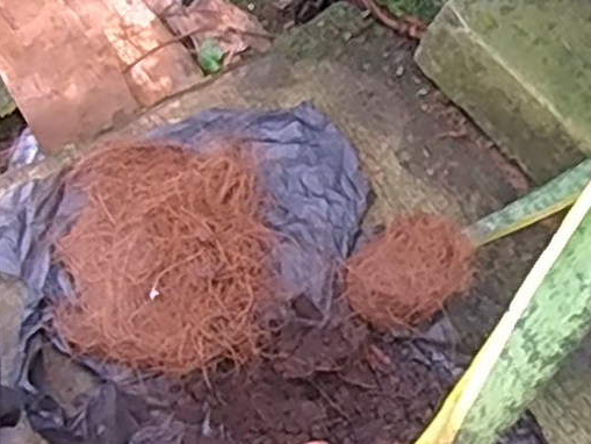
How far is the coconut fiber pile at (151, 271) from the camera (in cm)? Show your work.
Edges: (169, 142), (169, 374)
Actual span ≈ 17.4 cm
Span in pixels = 374 − 142 = 232 px
Focal length ≈ 820 px
Depth = focal length × actual span ÷ span in pixels = 820 × 17.4 ÷ 232 = 61.5 cm
